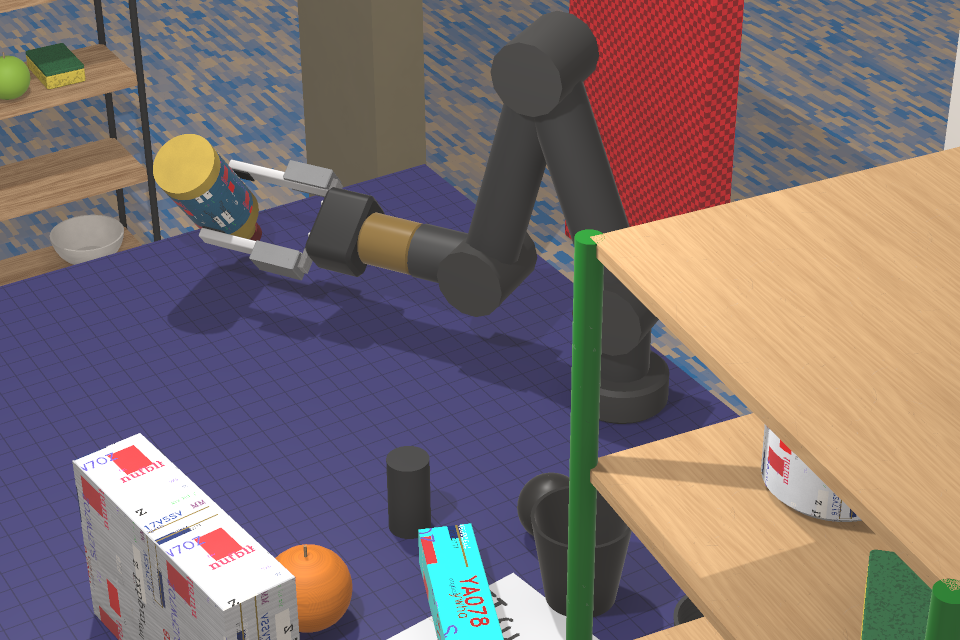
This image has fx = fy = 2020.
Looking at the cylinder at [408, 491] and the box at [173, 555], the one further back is the cylinder.
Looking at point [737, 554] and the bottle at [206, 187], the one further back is the bottle at [206, 187].
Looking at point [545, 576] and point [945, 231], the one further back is point [545, 576].
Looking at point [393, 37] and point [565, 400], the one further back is point [393, 37].
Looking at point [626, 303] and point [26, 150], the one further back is point [26, 150].
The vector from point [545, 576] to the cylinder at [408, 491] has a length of 0.14 m.
